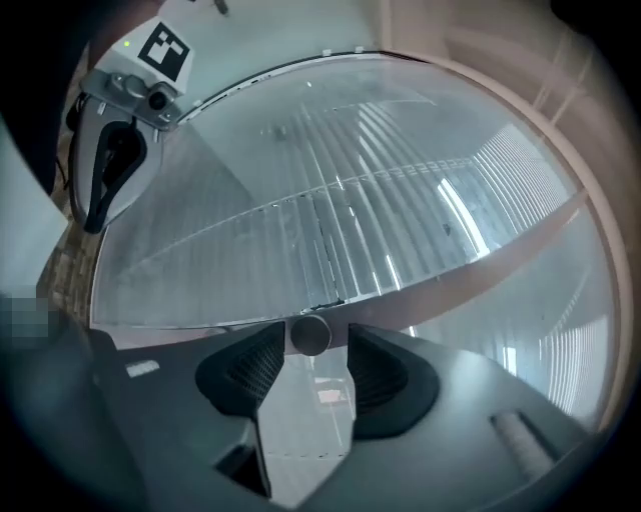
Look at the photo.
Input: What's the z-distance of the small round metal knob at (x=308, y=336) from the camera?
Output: Maybe 103 mm.
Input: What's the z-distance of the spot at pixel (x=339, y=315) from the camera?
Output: Maybe 122 mm.
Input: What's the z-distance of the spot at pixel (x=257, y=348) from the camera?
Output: Maybe 70 mm.
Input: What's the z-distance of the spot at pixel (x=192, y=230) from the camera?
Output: Maybe 225 mm.
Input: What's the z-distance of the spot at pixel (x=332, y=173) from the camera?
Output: Maybe 210 mm.
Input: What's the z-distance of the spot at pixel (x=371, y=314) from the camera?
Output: Maybe 117 mm.
